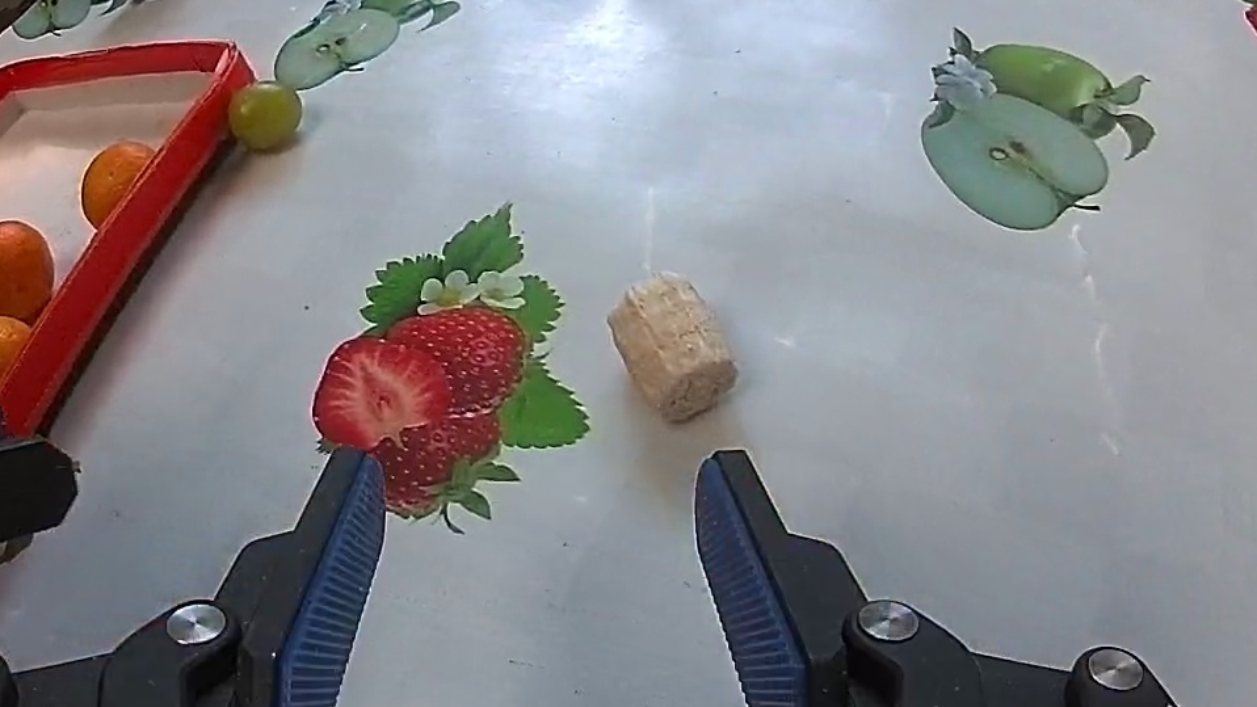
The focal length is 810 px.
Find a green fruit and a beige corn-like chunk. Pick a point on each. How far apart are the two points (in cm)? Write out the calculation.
Green fruit: at (1012, 159), depth ≈ 20.8 cm
Beige corn-like chunk: at (669, 343), depth ≈ 17.1 cm
Gap in the image plane ≈ 12.2 cm
Depth gap = 20.8 − 17.1 = 3.7 cm
Total distance = √(gap in the image plane² + depth gap²) = √(12.2² + 3.7²) = 12.7 cm
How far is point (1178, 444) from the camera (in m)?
0.14
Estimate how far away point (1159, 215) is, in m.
0.18
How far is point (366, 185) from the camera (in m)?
0.27
